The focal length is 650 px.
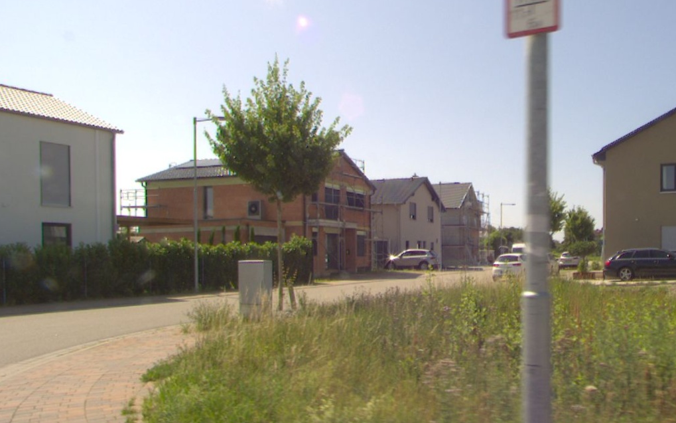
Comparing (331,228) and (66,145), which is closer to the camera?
(66,145)

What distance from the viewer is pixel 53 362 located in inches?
429

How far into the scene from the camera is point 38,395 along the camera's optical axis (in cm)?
820

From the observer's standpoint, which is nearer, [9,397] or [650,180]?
[9,397]

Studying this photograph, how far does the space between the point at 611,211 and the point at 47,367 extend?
2696cm

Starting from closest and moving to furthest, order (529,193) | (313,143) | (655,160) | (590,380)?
(529,193)
(590,380)
(313,143)
(655,160)

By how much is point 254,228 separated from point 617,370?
98.1 feet

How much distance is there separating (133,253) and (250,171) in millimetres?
8731

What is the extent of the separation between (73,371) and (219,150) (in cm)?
858

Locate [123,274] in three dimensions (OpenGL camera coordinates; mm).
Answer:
(-7250, -2136, -23829)

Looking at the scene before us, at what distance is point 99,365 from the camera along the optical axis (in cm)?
1022

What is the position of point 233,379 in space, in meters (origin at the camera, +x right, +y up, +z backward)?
(-1.00, -1.58, -6.49)

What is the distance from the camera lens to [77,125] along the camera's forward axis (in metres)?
25.6

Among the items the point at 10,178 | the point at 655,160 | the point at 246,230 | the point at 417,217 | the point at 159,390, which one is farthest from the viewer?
the point at 417,217

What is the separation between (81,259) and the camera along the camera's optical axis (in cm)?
2252

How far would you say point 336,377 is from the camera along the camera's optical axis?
702cm

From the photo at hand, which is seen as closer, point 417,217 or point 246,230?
point 246,230

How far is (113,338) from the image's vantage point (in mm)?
13604

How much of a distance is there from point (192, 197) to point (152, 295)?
19596 mm

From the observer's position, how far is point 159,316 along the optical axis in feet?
57.9

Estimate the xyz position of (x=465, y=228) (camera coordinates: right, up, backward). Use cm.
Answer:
(1325, -162, -6636)

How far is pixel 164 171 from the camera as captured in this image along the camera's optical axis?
46255 mm

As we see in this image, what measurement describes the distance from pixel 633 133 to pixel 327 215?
63.1 ft
